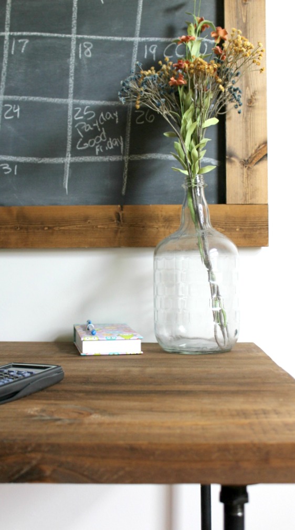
the clear glass bottle near (195, 283) measured length (m) ... 0.31
true width of the clear glass bottle near (195, 283) (m) ... 0.15
the small book near (106, 339) span (m) ... 0.11
depth reading for the small book near (106, 339) (m) ... 1.23
